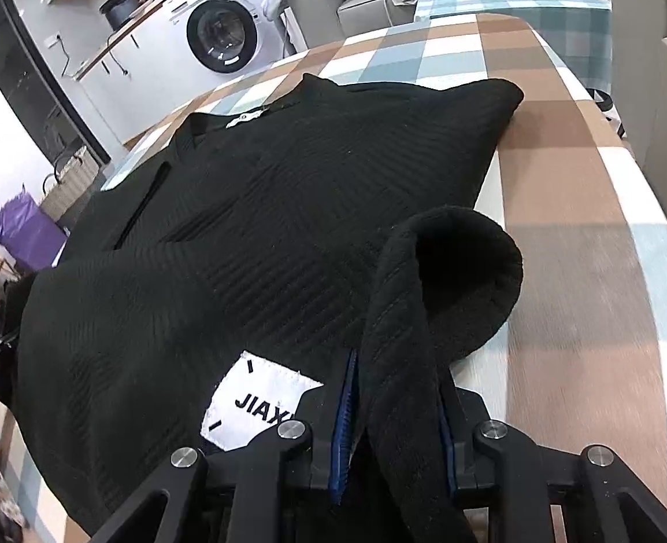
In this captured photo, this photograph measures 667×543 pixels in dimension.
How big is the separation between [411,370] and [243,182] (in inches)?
8.57

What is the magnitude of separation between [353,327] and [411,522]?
8.8 centimetres

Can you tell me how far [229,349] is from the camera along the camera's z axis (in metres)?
0.17

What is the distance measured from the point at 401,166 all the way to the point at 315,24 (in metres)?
1.78

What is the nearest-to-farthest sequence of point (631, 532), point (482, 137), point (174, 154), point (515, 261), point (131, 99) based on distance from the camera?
1. point (631, 532)
2. point (515, 261)
3. point (482, 137)
4. point (174, 154)
5. point (131, 99)

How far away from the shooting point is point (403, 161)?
7.91 inches

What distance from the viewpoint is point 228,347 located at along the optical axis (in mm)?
167

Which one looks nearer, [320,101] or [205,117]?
[320,101]

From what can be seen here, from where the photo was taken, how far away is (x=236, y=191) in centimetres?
25.8

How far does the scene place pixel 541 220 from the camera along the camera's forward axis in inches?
6.20

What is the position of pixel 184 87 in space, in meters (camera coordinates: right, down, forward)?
(-1.189, -1.380, 2.275)

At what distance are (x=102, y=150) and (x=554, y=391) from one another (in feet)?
11.93

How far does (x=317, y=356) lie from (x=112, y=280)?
0.686 feet

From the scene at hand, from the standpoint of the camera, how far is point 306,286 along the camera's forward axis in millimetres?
167

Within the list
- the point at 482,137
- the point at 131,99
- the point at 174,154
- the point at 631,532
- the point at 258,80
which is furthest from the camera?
the point at 131,99

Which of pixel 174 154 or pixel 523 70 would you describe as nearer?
pixel 523 70

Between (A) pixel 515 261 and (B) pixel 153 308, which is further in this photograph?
(B) pixel 153 308

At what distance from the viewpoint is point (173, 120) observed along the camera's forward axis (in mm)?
626

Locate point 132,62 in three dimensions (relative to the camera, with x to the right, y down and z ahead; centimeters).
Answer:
(-165.1, -160.8, 209.1)

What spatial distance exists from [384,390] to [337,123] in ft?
0.75

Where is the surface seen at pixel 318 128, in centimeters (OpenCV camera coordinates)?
(-1.5, -11.5, 27.0)

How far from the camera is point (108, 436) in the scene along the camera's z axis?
158mm

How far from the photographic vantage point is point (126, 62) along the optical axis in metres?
2.10
